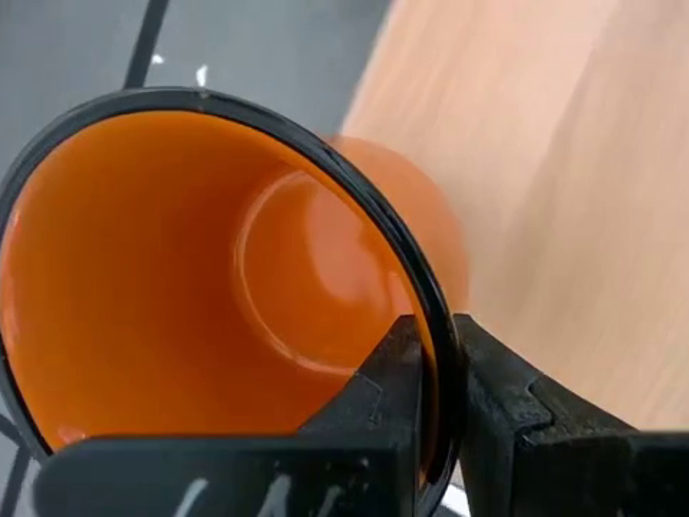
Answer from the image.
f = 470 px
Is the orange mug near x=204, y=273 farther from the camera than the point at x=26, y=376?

Yes

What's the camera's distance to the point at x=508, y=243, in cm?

Depth: 19.0 centimetres.

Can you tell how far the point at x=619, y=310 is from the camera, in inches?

6.9 inches or so.

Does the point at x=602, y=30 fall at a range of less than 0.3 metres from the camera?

Yes

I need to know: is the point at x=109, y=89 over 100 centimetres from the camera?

Yes

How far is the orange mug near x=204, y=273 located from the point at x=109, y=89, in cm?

Just about 164.6 centimetres.

